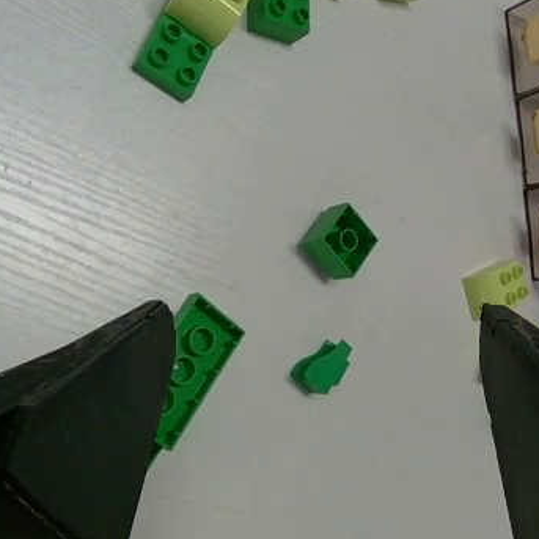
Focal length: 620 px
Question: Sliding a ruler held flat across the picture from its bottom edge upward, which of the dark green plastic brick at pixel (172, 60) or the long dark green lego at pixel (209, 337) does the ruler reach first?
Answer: The long dark green lego

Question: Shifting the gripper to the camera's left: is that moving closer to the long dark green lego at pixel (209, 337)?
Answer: Yes

